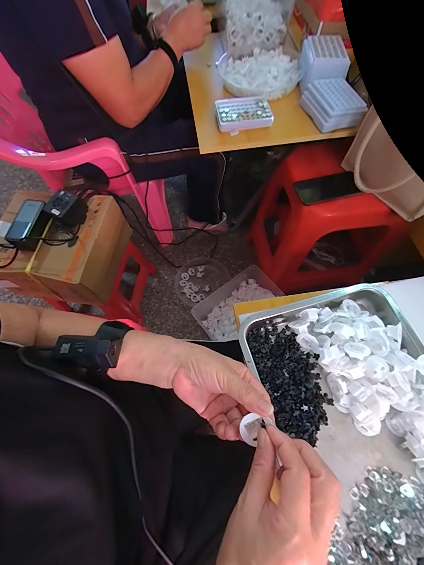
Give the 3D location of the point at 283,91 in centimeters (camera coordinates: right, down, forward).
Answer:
(20.3, -54.4, 65.4)

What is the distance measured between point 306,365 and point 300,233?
1.333ft

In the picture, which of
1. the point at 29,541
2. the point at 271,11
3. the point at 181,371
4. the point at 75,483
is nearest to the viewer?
the point at 29,541

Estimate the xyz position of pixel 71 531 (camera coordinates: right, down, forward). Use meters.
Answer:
(-0.108, 0.192, 0.176)

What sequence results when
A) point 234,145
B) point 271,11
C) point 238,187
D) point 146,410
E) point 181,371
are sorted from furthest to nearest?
point 238,187 → point 271,11 → point 234,145 → point 146,410 → point 181,371

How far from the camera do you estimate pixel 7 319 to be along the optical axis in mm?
257

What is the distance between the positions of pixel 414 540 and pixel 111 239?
2.679 feet

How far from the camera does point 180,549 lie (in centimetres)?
33.2

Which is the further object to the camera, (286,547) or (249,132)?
(249,132)

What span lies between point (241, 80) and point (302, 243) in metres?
0.51

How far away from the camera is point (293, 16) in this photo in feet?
2.40

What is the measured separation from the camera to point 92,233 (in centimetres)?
64.1

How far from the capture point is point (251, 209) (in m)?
1.03

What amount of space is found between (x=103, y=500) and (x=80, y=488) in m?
0.03

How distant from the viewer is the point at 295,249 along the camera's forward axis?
698 millimetres

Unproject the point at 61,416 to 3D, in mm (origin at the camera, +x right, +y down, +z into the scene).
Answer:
(-132, 117, 200)

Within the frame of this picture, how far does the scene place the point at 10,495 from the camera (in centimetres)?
15.5

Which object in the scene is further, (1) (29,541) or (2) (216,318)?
(2) (216,318)

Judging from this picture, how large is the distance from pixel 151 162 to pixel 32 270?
1.662ft

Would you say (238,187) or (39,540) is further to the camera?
(238,187)

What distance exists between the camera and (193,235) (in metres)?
1.19

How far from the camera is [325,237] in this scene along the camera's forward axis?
3.443 feet

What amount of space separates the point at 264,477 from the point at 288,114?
777 mm
